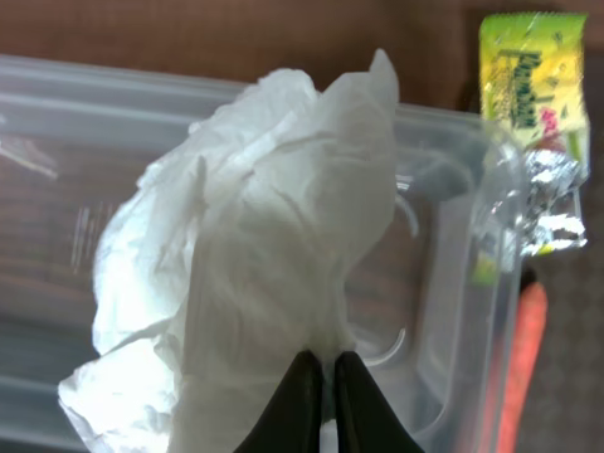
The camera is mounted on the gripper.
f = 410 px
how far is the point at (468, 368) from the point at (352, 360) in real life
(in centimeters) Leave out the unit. 16.8
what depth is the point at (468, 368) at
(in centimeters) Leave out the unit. 22.2
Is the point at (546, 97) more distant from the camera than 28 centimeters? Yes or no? no
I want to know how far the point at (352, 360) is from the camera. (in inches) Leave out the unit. 3.3
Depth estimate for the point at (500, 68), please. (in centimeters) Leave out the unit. 21.1
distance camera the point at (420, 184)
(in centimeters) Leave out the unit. 23.1
